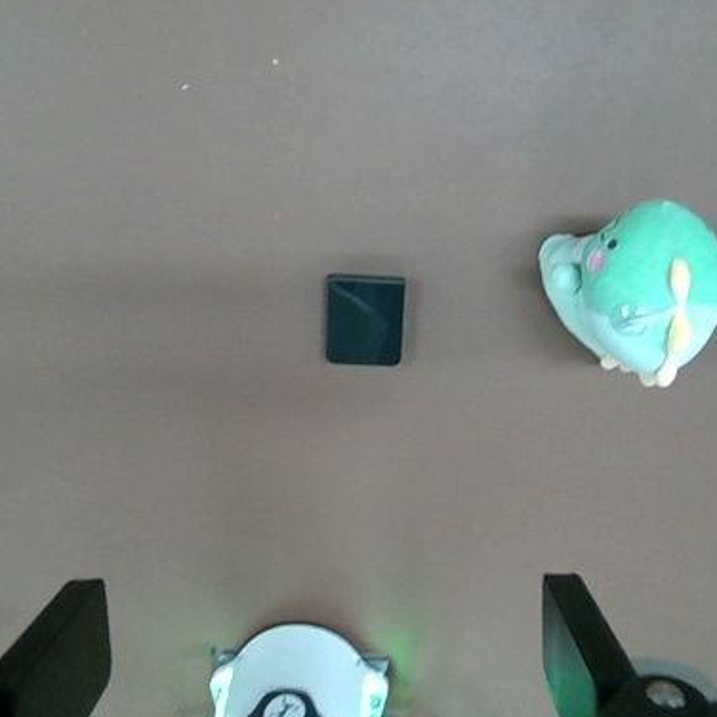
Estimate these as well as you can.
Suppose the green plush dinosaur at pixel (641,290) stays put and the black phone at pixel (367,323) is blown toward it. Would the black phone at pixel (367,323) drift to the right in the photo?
Yes
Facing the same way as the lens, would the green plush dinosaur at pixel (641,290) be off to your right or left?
Right
